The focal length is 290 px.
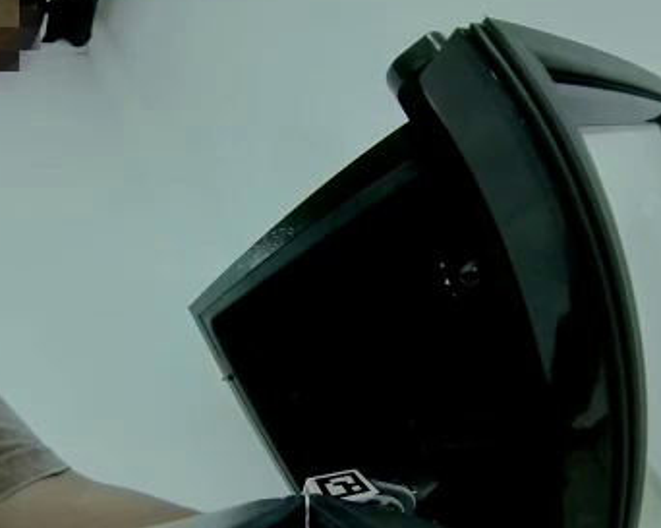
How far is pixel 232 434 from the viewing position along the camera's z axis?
2.753 ft

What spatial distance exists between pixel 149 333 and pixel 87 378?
0.771ft

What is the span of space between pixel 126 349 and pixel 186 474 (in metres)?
0.440

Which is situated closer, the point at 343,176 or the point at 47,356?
the point at 343,176

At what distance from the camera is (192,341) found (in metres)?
0.899

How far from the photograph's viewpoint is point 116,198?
36.52 inches

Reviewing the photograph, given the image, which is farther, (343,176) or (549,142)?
(343,176)

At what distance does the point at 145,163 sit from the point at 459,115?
1262 mm

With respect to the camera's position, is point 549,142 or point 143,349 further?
point 143,349

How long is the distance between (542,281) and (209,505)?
104.6cm

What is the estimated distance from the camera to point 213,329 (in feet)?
1.128

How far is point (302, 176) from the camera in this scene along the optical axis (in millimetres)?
701

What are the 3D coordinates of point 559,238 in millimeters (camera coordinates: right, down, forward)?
(84, -13, 97)

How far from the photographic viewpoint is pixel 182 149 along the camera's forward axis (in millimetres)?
922

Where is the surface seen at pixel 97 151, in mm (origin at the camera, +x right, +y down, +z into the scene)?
(-862, -479, 945)

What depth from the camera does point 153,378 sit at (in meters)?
0.761

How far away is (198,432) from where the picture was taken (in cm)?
77.0
